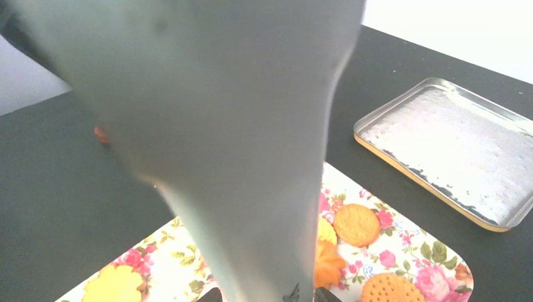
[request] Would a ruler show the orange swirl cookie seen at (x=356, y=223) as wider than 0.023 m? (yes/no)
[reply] Yes.
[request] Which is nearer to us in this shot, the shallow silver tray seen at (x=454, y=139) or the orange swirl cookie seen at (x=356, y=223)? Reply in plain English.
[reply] The nearer to the camera, of the shallow silver tray seen at (x=454, y=139) and the orange swirl cookie seen at (x=356, y=223), is the orange swirl cookie.
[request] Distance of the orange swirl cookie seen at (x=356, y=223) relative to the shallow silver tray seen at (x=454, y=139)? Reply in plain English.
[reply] From the shallow silver tray seen at (x=454, y=139) to the orange swirl cookie seen at (x=356, y=223) it is 7.2 in.
